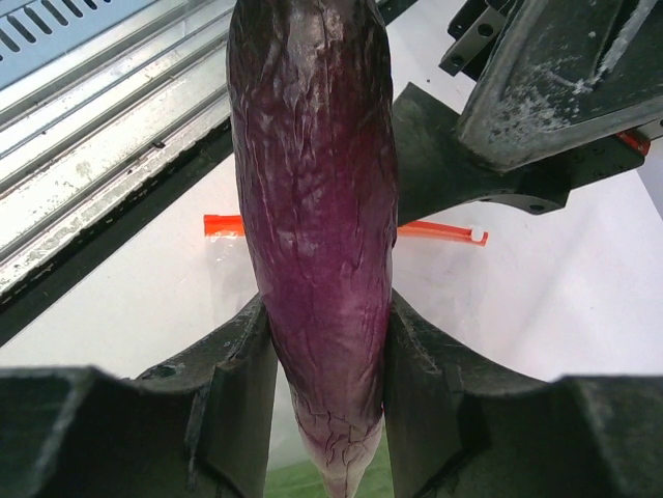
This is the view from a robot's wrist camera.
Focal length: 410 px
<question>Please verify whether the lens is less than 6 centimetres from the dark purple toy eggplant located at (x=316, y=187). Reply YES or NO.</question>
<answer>NO</answer>
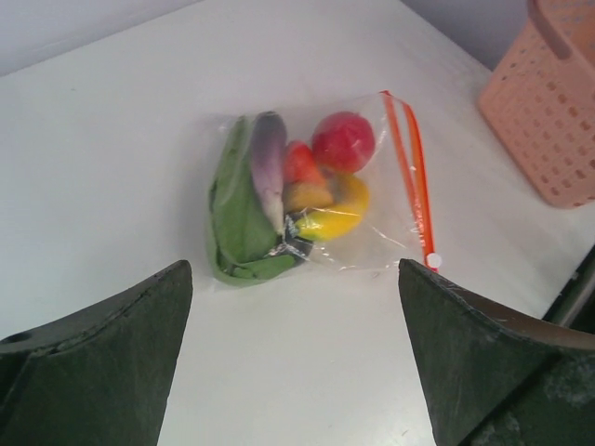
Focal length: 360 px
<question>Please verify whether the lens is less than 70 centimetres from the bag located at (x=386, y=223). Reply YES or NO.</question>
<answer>YES</answer>
